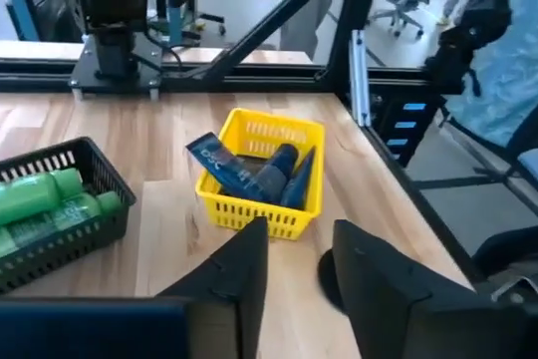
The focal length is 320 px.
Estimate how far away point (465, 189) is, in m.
1.816
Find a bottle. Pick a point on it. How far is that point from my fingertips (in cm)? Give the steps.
Where the fingertips would meet: at (302, 239), depth ~ 11.0 cm
Bottle: at (1, 203), depth ~ 23.4 cm
Ahead = object depth - fingertip depth = 23.4 - 11.0 = 12.4 cm
Right of the fingertips ~ -20.9 cm
Down from the fingertips ~ -0.3 cm
Total distance = sqrt(ahead**2 + right**2 + down**2) = sqrt(12.4**2 + (-20.9)**2 + (-0.3)**2) = 24.3 cm
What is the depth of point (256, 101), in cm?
52.8
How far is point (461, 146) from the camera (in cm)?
215.5
